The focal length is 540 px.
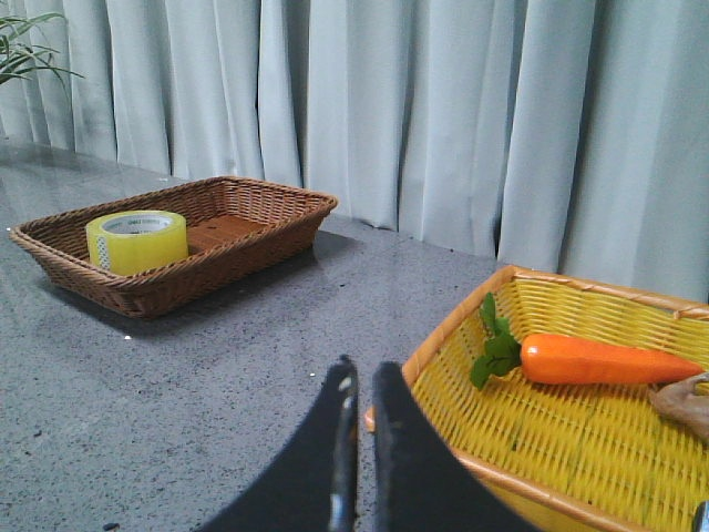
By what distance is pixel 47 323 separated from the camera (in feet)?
1.816

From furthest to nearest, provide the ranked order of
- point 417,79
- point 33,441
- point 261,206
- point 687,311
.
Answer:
point 261,206, point 417,79, point 687,311, point 33,441

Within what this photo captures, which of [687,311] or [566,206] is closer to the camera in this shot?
[687,311]

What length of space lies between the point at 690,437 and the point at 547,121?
370mm

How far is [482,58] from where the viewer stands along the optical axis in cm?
64.6

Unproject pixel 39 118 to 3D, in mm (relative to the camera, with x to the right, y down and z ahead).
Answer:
(-764, -326, 1309)

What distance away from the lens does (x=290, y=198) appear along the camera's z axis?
2.527ft

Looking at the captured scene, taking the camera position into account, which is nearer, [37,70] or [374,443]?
[374,443]

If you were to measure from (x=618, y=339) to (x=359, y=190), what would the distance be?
0.447 m

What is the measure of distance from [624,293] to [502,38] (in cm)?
32.3

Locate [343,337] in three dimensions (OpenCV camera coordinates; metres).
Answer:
(-0.015, 0.082, 0.534)

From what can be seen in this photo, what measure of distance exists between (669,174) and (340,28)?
456 mm

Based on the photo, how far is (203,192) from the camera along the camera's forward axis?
806mm

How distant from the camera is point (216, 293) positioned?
24.25 inches

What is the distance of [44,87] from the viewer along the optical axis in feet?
4.093

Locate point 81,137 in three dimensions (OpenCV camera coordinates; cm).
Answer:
(-62.4, -26.2, 123.1)

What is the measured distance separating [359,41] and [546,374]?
0.516m

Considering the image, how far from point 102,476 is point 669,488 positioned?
1.219 ft

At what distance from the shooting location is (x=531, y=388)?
0.454m

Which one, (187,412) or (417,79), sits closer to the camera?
(187,412)

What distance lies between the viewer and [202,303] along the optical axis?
59.3 cm

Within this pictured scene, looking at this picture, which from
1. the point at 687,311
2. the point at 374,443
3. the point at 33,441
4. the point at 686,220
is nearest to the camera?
the point at 374,443

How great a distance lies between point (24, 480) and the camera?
36.0cm
